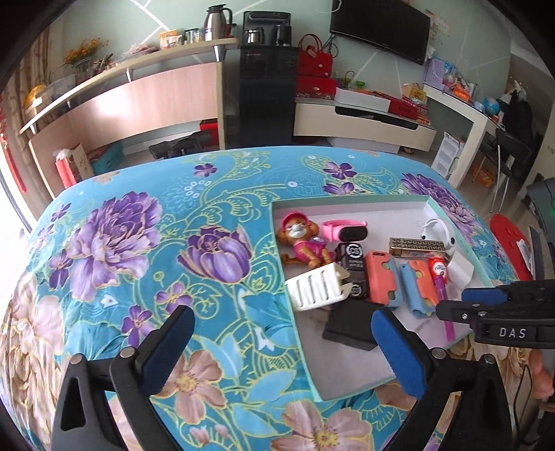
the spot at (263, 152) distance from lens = 400 millimetres
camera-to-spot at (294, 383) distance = 159 millimetres
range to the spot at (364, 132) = 1300 millimetres
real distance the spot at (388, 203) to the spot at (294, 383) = 290 millimetres
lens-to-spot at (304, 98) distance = 1185 millimetres
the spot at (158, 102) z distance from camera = 966 millimetres
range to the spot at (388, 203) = 309 millimetres
